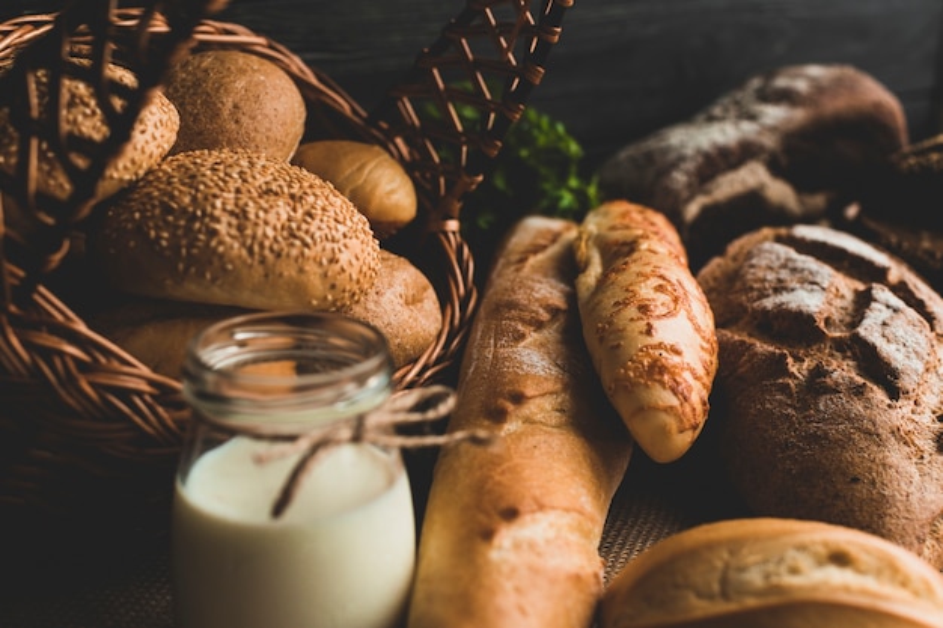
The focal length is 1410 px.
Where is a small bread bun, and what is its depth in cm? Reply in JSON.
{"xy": [237, 235], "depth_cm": 55.4}
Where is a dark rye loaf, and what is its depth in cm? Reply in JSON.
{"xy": [762, 154], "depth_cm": 91.8}
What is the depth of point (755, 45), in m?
1.086
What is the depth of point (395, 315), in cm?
61.9
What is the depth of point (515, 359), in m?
0.617
